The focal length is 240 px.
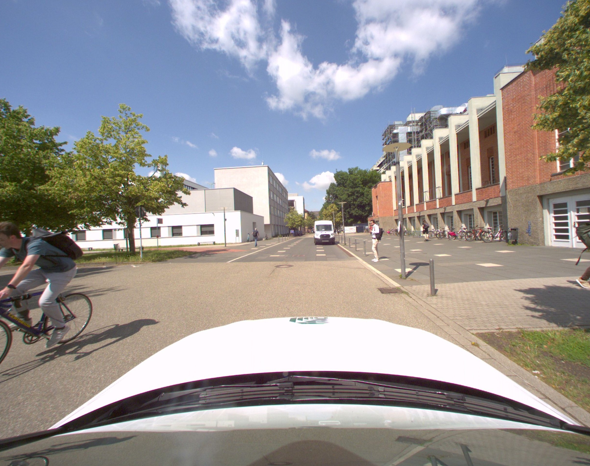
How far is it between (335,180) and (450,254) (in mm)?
67490

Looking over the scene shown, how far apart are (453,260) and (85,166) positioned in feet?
52.3

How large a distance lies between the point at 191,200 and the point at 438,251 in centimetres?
3393

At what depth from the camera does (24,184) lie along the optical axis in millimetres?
15316

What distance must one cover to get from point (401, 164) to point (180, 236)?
112ft

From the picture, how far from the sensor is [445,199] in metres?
23.2

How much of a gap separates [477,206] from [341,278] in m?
18.1

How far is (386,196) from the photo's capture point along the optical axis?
39.2 meters

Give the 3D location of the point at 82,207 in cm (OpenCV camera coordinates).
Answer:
(-1106, -133, 1282)

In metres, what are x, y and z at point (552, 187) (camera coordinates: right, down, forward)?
(12.01, -2.11, 10.40)

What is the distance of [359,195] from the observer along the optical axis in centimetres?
6738

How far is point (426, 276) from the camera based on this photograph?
659 centimetres

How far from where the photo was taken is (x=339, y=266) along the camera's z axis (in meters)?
9.45

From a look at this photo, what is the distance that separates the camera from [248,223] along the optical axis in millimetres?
37156

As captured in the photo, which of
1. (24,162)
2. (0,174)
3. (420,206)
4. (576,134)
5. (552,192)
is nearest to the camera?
(576,134)

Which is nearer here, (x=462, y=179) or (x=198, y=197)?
(x=462, y=179)

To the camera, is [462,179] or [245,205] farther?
[245,205]

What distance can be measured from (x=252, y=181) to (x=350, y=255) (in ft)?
142

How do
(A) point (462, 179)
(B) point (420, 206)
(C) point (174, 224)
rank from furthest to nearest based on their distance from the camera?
(C) point (174, 224), (B) point (420, 206), (A) point (462, 179)

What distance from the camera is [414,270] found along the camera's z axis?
7.66 metres

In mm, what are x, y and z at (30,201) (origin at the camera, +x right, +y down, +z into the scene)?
(-14228, -1703, 13348)

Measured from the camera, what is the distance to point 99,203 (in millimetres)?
14941

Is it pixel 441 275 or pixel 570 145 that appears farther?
pixel 441 275
